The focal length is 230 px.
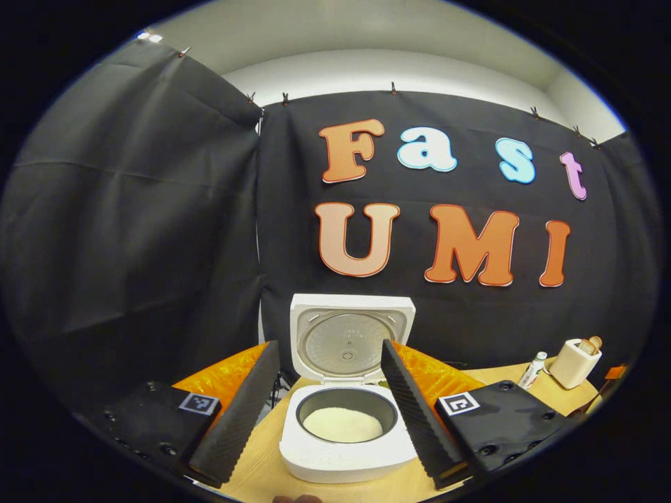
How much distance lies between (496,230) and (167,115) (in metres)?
1.196

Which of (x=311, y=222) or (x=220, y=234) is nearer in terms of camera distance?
(x=220, y=234)

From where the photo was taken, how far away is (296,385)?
1.984 feet

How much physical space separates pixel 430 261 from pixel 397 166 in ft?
1.408

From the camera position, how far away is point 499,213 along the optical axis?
664 mm

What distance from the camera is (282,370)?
3.339ft

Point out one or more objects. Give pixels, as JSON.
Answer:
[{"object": "white rice cooker", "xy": [343, 462]}, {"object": "toaster", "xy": [574, 362]}]

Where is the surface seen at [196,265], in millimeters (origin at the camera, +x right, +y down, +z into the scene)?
(-452, 50, 628)

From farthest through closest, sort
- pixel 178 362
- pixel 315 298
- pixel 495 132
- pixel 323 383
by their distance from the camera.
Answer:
1. pixel 495 132
2. pixel 178 362
3. pixel 323 383
4. pixel 315 298

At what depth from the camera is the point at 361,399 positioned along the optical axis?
39.8cm

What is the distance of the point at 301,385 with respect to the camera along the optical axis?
61.0 cm

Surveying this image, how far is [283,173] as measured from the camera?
3.123 feet

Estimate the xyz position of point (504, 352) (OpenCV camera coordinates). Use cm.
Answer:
(71.7, 47.8, 64.8)

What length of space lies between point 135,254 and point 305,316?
455 mm

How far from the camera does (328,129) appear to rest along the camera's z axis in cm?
87.0

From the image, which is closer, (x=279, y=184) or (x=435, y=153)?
(x=435, y=153)

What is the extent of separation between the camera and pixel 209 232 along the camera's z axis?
68.3 cm

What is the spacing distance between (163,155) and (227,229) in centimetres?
41.5
